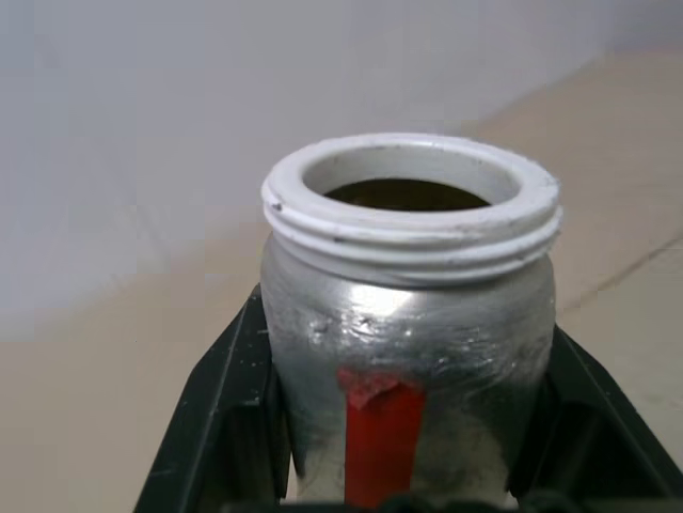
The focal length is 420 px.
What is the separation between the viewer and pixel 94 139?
44.7 centimetres

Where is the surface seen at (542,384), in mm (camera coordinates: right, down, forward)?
(31, 20, 65)

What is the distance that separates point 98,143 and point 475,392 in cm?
50.4

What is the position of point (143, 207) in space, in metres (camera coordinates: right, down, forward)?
(-0.230, -0.058, 0.485)

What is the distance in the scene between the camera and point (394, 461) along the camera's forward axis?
2.37 inches

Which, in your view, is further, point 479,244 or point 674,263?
point 674,263

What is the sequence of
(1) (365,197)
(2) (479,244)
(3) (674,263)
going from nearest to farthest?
(2) (479,244) < (1) (365,197) < (3) (674,263)

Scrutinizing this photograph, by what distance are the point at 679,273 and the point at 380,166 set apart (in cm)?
23.3

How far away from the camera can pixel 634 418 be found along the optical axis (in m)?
0.059

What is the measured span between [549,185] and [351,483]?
5.3 centimetres

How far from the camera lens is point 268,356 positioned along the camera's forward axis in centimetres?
6.6

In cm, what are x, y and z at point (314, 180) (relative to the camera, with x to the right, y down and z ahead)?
(-0.4, -1.2, 6.6)

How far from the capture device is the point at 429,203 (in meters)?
0.073

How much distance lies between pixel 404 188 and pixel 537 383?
37 mm

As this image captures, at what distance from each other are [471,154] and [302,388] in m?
0.045

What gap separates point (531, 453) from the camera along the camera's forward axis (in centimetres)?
6.5

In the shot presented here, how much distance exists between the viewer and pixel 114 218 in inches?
18.84

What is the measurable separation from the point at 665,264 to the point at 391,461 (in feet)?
0.809

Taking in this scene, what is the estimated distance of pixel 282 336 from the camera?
0.200 feet

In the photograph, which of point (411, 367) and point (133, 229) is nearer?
point (411, 367)

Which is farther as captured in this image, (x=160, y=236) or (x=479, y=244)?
(x=160, y=236)

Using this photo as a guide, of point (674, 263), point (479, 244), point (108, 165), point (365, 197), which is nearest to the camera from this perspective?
point (479, 244)

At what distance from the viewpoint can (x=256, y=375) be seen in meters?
0.062
